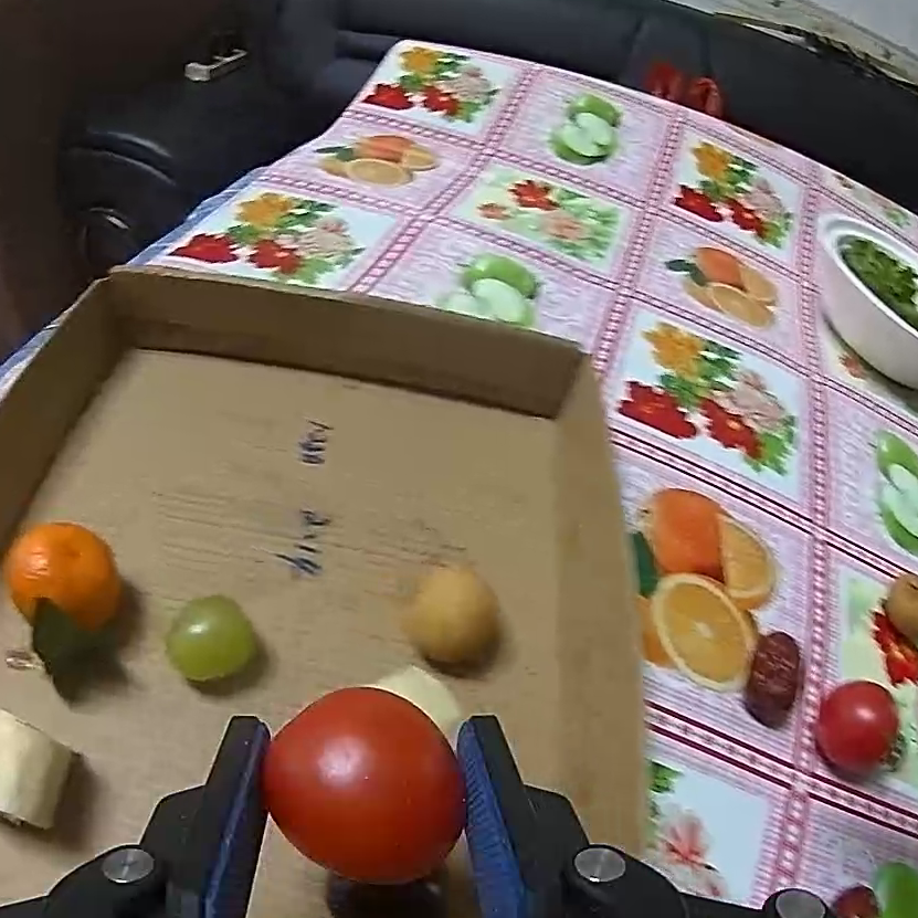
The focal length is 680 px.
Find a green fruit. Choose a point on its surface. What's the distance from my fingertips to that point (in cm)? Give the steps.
Where the fingertips would meet: at (361, 738), depth: about 13.1 cm
Green fruit: at (209, 640), depth: about 18.2 cm
Ahead = object depth - fingertip depth = 18.2 - 13.1 = 5.1 cm
Right of the fingertips: about -4.1 cm
Down from the fingertips: about -1.3 cm
Straight-line distance = sqrt(ahead^2 + right^2 + down^2) = sqrt(5.1^2 + (-4.1)^2 + (-1.3)^2) = 6.7 cm
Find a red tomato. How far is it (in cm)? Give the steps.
Pixel: (366, 783)
Edge pixels: (264, 775), (460, 777)
Span in the image = sqrt((460 - 264)^2 + (777 - 775)^2) = 196 px
Physical span: about 3.2 cm
Distance from the camera = focal length * physical span / span in the image = 680 * 3.2 / 196 = 11.1 cm
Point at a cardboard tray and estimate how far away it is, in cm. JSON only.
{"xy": [352, 345], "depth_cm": 26.8}
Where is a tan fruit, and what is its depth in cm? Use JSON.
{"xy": [449, 615], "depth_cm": 19.3}
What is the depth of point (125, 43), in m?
1.041
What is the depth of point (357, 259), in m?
0.340
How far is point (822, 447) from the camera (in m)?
0.285
